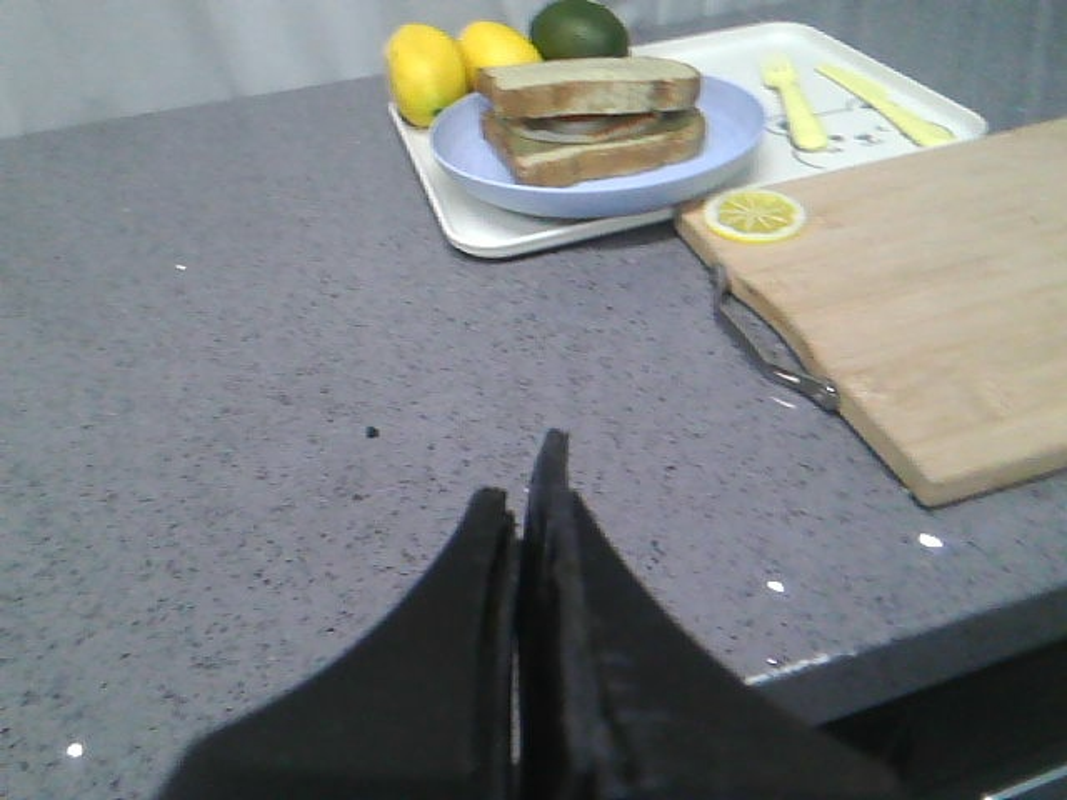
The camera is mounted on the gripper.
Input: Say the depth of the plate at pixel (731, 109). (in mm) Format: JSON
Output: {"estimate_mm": 576}
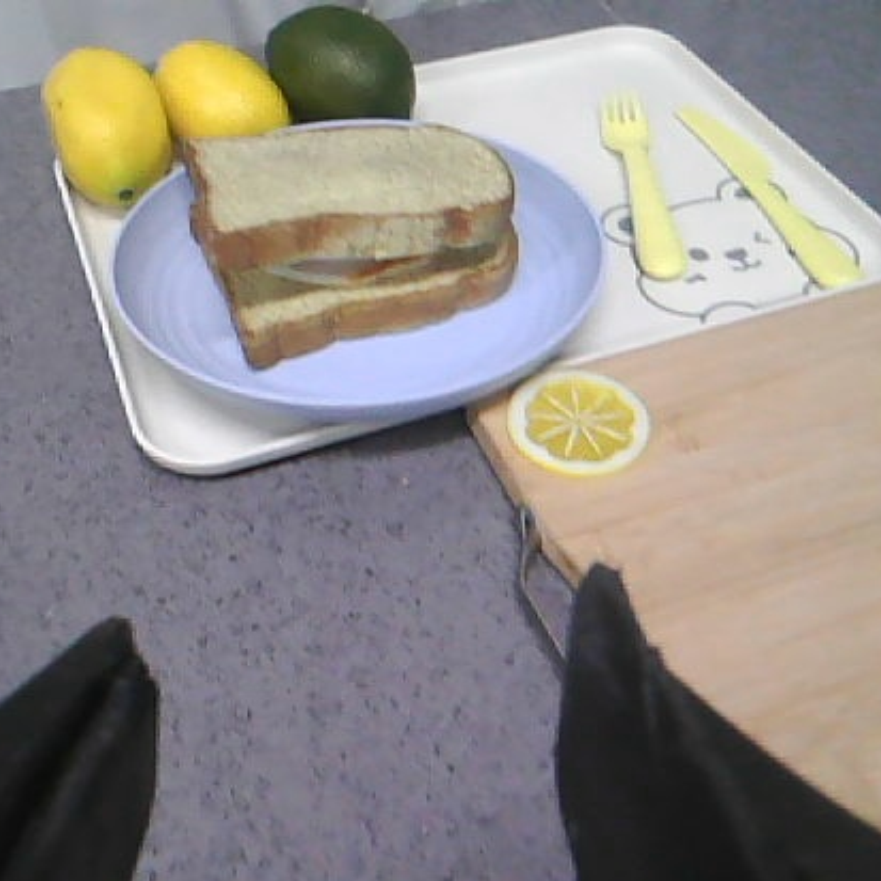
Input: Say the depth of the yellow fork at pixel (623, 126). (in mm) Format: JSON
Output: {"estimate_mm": 591}
